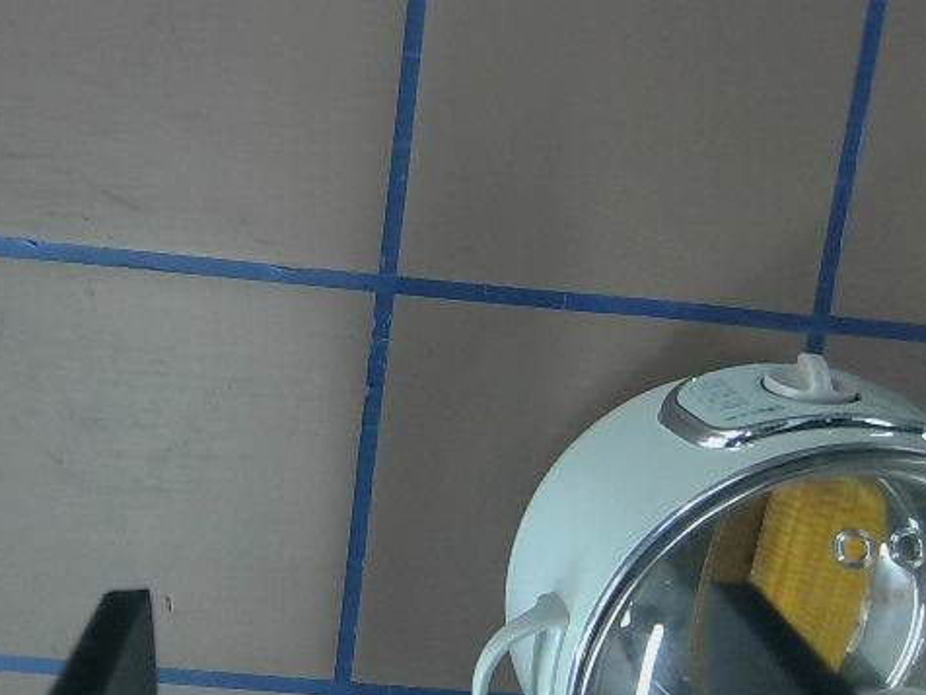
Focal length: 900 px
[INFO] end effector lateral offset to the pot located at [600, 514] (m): right 0.10
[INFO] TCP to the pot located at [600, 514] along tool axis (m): 0.24
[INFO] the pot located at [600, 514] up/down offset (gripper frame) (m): down 0.07
